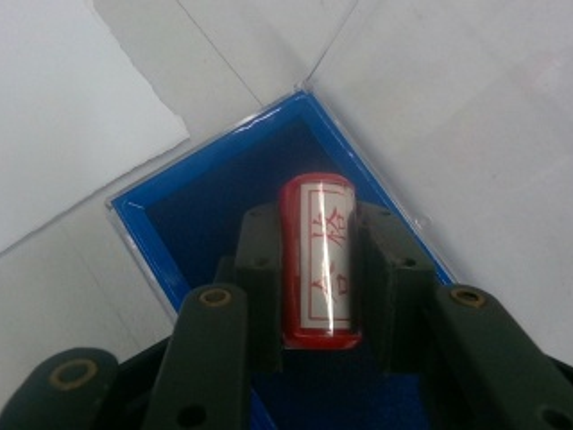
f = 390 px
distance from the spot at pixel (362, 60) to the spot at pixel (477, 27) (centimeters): 5.9
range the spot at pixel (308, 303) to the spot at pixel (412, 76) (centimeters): 12.7
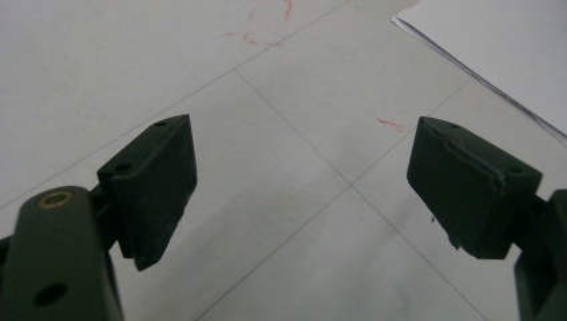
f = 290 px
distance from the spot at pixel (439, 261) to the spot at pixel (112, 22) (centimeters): 22.3
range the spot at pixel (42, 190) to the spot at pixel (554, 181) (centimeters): 24.1
